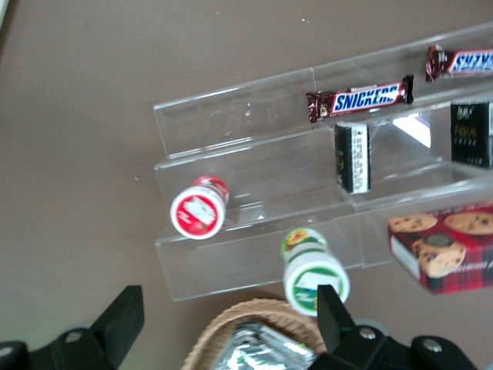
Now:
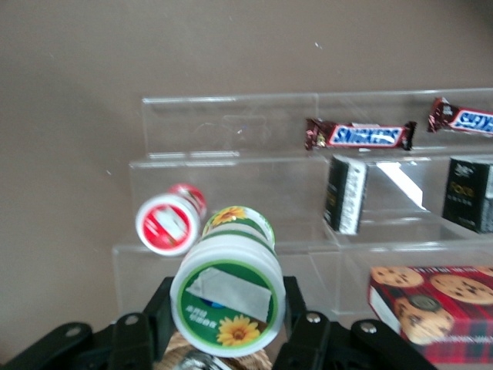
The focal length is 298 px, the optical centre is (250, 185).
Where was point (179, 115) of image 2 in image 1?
[188, 114]
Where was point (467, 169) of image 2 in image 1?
[468, 110]
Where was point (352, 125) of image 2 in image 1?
[350, 90]
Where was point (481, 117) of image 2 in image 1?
[478, 57]
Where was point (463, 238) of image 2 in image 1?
[474, 177]
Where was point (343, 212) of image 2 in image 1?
[353, 174]
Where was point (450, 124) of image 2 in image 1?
[447, 70]
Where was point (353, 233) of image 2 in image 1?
[366, 190]
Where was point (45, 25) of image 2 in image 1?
[55, 57]
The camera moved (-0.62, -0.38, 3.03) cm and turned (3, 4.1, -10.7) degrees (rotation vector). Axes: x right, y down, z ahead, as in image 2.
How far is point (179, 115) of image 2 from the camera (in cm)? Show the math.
Same point in image 1: (188, 114)
Lens distortion: small
With the camera's turn undone = (188, 114) rotated by (-3, -4.1, 10.7) degrees = (179, 117)
Disparity in y = 117 - 115 = 2 px, too small to triangulate
Depth by eye ≈ 42.3 cm
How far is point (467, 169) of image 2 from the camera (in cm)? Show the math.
Same point in image 1: (468, 110)
Lens distortion: small
With the camera's turn undone = (468, 110) rotated by (-3, -4.1, 10.7) degrees = (443, 167)
Disparity in x = 443 - 467 = -24 px
Pixels from centre = 443 - 250 = 193 px
Depth = (focal length · move right - pixels from centre · move ahead) / disparity = (298 · (-0.62) - 193 · 3.03) / (-24) = (-184.76 - 584.79) / (-24) = -769.55 / (-24) = 32.1 cm
